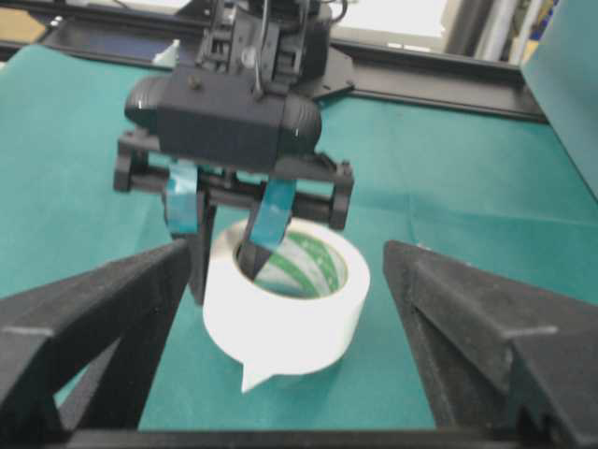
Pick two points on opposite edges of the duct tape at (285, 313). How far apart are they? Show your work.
Physical size: about 10.7 cm
Opposite edges: (203, 318), (369, 270)
Apparent size = sqrt((369 - 203)^2 + (318 - 270)^2) = 173 px
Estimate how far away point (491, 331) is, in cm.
8.8
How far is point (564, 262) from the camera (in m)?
0.552
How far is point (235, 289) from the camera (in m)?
0.344
